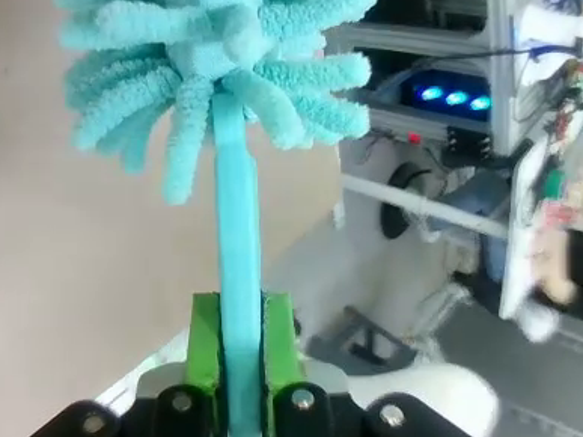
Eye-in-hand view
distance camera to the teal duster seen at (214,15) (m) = 0.10
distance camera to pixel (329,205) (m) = 0.61
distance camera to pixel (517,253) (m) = 1.56
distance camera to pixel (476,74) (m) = 1.95
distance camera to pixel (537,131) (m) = 1.53
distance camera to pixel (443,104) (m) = 1.87
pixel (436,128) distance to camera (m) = 1.59
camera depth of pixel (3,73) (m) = 0.31
